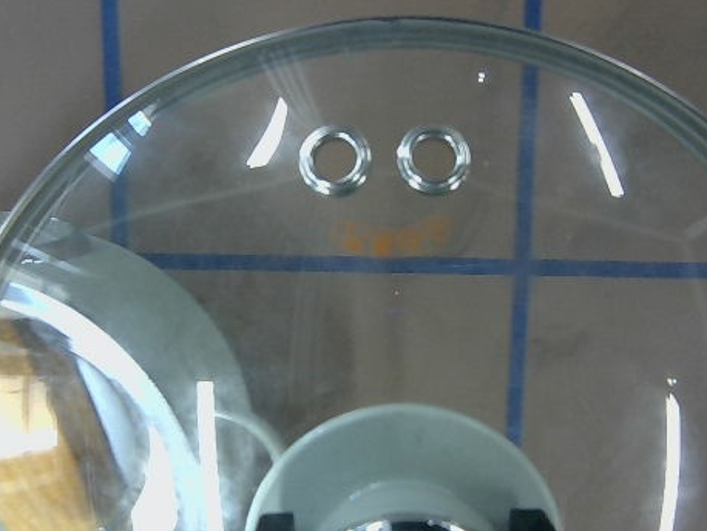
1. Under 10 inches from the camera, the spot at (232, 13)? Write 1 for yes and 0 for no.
0
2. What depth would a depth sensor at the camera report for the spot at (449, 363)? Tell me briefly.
Close to 17.4 inches.
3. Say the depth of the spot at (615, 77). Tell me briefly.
Close to 7.7 inches.
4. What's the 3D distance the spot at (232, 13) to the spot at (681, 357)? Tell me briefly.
Roughly 12.4 inches in a straight line.
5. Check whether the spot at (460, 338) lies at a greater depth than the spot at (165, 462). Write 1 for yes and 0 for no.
1
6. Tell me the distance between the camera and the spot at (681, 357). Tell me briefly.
Roughly 15.0 inches.
